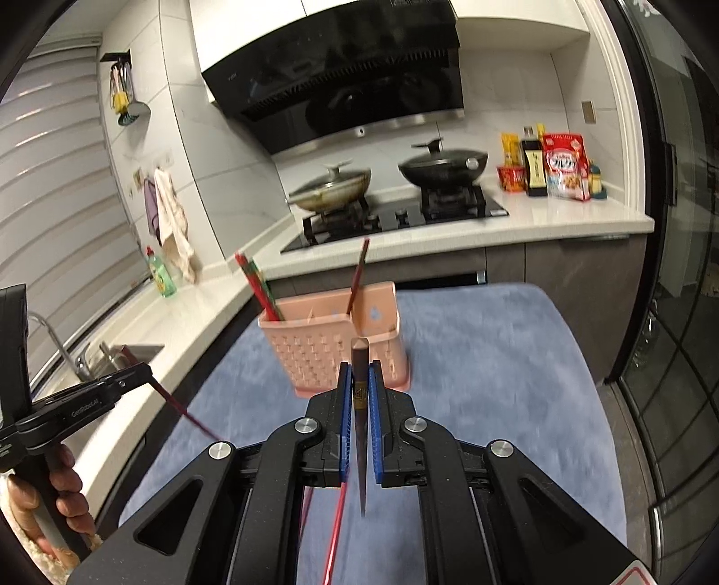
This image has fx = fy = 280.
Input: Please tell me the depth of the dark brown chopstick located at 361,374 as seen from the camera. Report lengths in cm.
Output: 10.8 centimetres
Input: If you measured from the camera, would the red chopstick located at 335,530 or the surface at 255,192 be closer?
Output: the red chopstick located at 335,530
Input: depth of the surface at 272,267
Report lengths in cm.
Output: 84.5 centimetres
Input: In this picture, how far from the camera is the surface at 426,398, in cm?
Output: 36.7 centimetres
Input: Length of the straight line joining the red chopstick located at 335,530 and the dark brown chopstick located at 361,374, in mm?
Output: 254 millimetres
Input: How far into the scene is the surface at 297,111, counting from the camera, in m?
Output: 0.926 metres
